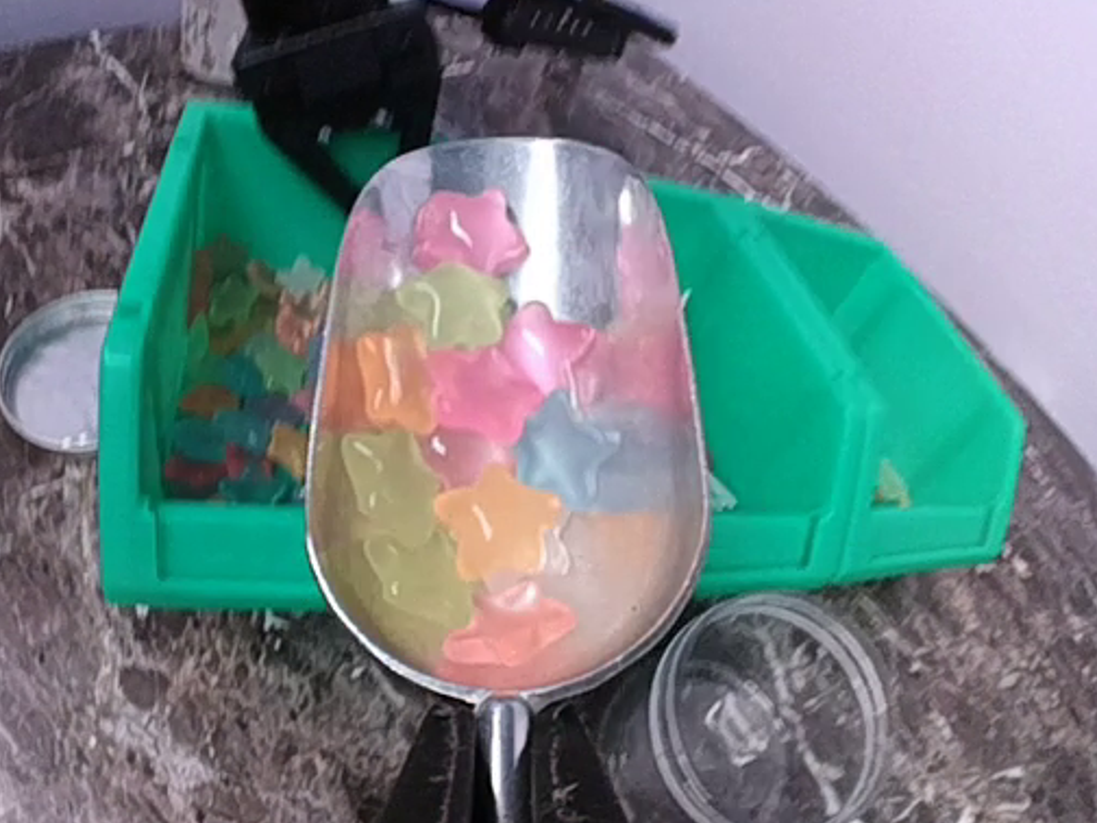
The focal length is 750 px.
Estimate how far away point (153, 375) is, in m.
0.189
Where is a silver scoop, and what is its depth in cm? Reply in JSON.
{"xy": [621, 562], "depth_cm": 9.9}
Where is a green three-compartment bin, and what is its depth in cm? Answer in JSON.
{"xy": [834, 371], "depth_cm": 25.7}
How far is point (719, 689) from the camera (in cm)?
26.0
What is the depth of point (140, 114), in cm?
42.6
